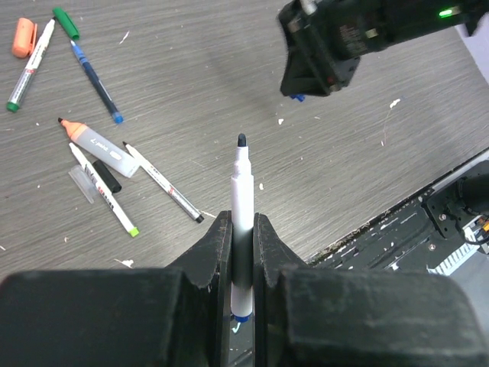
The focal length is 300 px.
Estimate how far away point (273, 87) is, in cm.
45.1
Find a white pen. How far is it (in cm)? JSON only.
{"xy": [31, 65], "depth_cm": 34.1}
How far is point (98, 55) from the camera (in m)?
0.377
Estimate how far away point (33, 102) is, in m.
0.339
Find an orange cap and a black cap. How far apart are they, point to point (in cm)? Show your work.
Orange cap: pixel (23, 37), depth ~ 33.5 cm
Black cap: pixel (107, 175), depth ~ 34.0 cm
Difference in the image plane ~ 18.3 cm
Depth difference = 34.0 - 33.5 = 0.5 cm
Total distance = sqrt(difference in the image plane**2 + depth difference**2) = sqrt(18.3**2 + 0.5**2) = 18.3 cm
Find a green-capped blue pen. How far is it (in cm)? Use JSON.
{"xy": [89, 69], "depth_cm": 36.2}
